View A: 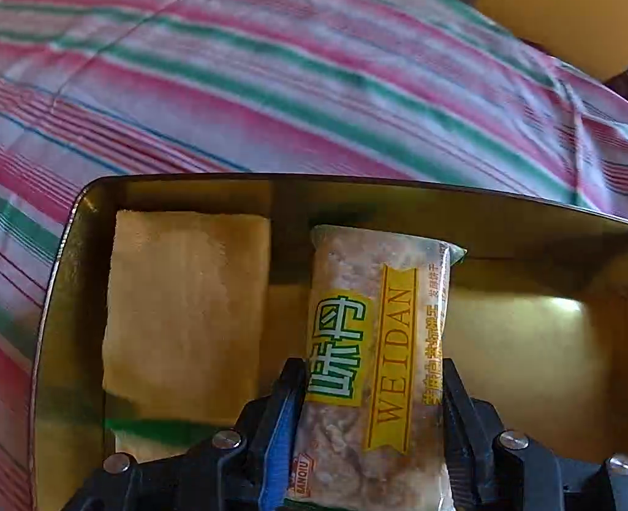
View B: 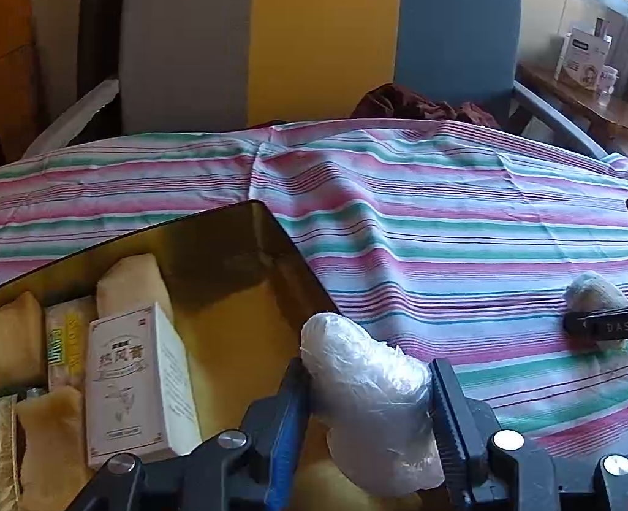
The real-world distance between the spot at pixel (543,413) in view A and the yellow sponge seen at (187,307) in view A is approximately 6.4 inches.
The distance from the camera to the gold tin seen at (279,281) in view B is 11.7 inches.
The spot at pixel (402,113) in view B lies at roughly 26.6 inches from the camera.
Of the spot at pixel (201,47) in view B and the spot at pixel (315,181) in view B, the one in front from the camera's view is the spot at pixel (315,181) in view B.
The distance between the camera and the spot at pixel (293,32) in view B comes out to 32.6 inches.
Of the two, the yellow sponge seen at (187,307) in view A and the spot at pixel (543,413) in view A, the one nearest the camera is the yellow sponge seen at (187,307) in view A.
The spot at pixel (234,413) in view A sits 4.5 inches from the camera.
